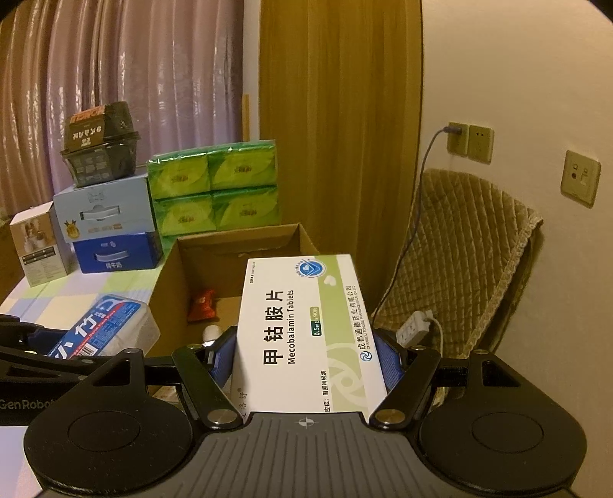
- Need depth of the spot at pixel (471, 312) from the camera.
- roughly 579 millimetres
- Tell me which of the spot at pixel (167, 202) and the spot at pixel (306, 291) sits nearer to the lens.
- the spot at pixel (306, 291)
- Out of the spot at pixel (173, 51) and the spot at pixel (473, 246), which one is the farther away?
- the spot at pixel (173, 51)
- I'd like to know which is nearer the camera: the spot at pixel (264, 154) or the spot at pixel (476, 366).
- the spot at pixel (476, 366)
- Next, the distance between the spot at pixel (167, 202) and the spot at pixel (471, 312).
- roughly 705 millimetres
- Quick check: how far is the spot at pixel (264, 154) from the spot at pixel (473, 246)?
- roughly 501 millimetres
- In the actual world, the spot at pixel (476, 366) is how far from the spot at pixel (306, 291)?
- roughly 97 millimetres
